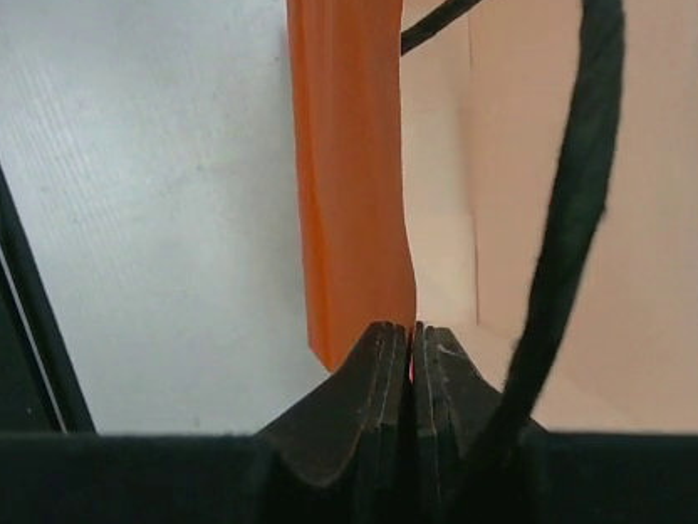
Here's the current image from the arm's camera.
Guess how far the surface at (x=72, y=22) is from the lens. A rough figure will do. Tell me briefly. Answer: Along the camera's viewing axis, the surface at (x=72, y=22) is 40 cm out.
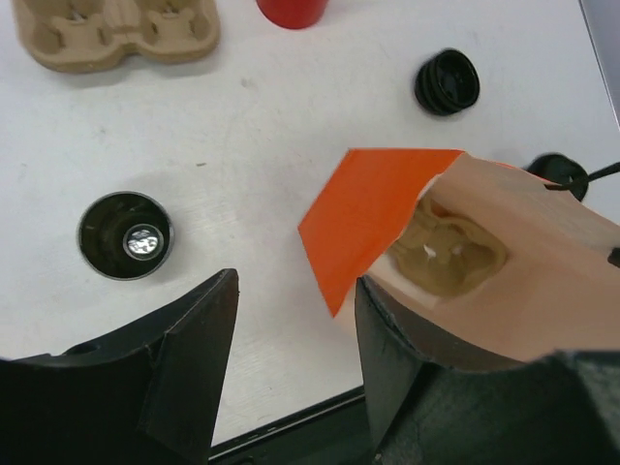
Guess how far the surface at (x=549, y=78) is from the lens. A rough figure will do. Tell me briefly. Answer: Along the camera's viewing axis, the surface at (x=549, y=78) is 64 cm out.
